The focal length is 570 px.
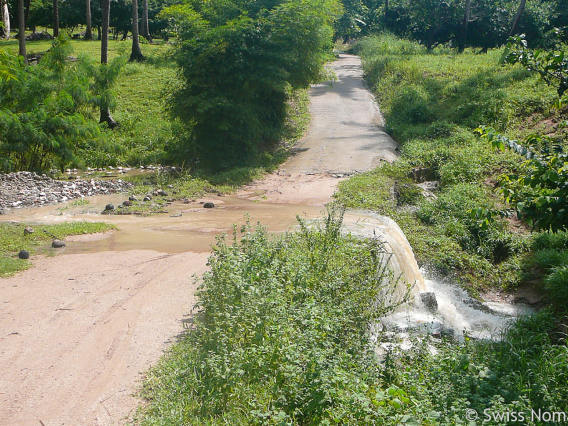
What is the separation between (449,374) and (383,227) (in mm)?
4367

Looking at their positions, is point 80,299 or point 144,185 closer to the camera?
point 80,299

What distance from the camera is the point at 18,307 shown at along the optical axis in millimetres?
6431

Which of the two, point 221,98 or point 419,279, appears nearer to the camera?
point 419,279

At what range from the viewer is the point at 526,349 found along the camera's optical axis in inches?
239

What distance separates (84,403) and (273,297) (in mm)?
1835

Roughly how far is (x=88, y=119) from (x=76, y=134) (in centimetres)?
216

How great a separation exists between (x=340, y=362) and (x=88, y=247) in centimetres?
550

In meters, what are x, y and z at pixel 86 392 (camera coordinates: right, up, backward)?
(-1.66, -1.51, -4.81)

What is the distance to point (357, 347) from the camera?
5.37 metres

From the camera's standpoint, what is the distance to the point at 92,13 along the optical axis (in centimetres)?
3363

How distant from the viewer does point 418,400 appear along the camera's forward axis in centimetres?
471

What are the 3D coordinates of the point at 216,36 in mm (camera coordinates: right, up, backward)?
(-1822, 4774, -15415)

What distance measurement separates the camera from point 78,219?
1073 cm

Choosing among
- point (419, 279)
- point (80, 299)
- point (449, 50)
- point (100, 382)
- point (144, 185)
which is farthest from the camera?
point (449, 50)

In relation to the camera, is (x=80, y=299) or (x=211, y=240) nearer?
(x=80, y=299)

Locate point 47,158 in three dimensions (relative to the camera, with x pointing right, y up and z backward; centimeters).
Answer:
(-618, 143, -1486)

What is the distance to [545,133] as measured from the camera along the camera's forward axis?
15.1 m

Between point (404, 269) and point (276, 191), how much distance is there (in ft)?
19.0

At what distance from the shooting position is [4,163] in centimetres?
1370

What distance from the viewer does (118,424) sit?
14.2ft

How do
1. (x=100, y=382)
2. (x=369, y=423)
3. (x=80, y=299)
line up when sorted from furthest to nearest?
(x=80, y=299)
(x=100, y=382)
(x=369, y=423)

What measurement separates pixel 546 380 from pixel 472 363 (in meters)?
0.66
